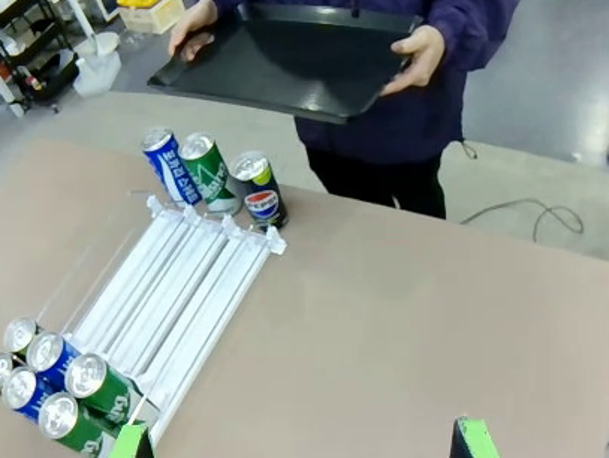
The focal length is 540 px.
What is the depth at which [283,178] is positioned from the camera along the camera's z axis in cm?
207.5

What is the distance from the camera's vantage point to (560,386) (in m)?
0.542

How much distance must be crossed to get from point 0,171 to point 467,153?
91.54 inches

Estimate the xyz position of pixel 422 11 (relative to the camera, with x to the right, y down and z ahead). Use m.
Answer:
(0.178, -0.334, 0.774)

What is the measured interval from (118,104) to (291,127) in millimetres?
1022

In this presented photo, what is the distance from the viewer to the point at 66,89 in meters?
2.935

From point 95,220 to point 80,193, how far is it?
0.092m

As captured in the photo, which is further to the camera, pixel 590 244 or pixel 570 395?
pixel 590 244

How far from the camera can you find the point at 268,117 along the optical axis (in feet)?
7.674

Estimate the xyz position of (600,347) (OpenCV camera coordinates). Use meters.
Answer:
(0.343, 0.134, 0.555)

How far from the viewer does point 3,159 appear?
266.7cm

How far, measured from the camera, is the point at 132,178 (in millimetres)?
929

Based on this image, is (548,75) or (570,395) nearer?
(570,395)

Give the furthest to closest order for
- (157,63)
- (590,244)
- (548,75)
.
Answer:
1. (157,63)
2. (548,75)
3. (590,244)

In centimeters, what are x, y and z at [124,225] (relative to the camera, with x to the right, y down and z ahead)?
(-29.4, -0.8, 86.0)

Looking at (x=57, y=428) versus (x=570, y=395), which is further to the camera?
(x=570, y=395)

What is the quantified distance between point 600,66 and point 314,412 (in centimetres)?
226.0

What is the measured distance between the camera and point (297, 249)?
744 millimetres

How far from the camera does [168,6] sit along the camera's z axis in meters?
3.014

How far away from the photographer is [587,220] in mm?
1681

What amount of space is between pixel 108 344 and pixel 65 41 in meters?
2.800

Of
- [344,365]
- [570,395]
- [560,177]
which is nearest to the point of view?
[570,395]

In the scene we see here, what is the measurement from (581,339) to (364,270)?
28.6cm
